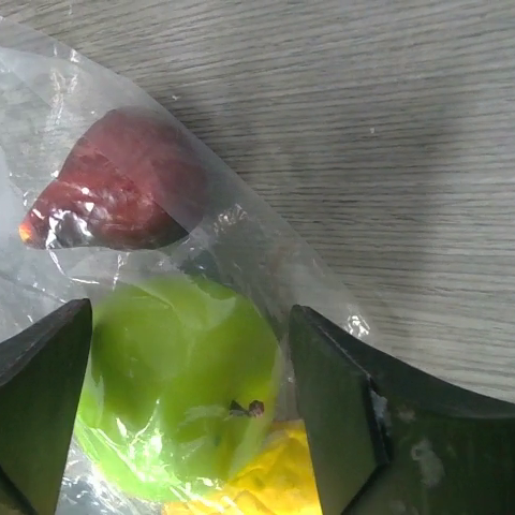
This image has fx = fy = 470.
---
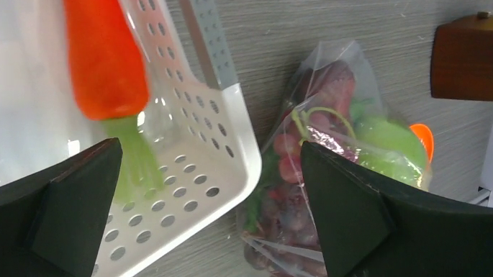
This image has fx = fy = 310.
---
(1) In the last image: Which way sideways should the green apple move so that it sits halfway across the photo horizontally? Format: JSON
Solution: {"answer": "left"}
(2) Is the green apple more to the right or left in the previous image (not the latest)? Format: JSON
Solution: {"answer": "left"}
